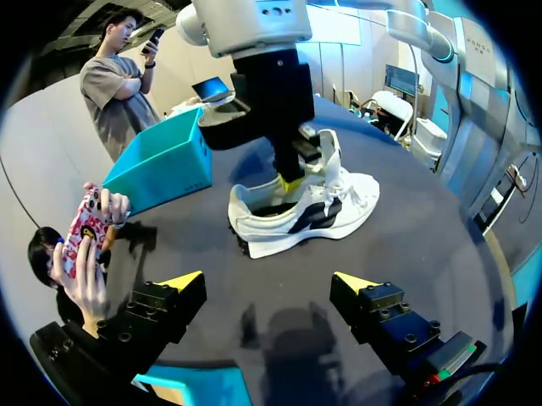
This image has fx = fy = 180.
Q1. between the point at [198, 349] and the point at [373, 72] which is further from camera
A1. the point at [373, 72]

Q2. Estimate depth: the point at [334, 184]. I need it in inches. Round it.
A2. 10 inches

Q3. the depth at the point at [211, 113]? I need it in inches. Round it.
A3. 6 inches

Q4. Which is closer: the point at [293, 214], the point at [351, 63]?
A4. the point at [293, 214]

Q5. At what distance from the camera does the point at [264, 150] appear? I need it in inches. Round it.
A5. 21 inches

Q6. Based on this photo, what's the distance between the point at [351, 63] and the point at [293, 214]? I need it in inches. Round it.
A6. 98 inches

